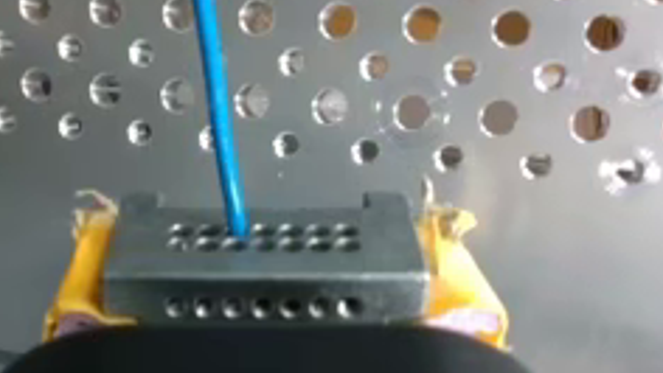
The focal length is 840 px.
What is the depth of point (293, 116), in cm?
21.1
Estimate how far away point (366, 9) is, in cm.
20.1
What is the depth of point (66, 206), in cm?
23.4
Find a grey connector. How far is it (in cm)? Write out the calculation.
Position in the image: (262, 253)
Edges: (107, 259), (422, 256)
Apparent size = √((422 - 107)² + (259 - 256)²) = 315 px
Real size ≈ 4.1 cm
Distance = focal length × real size / apparent size = 840 × 4.1 / 315 = 10.9 cm
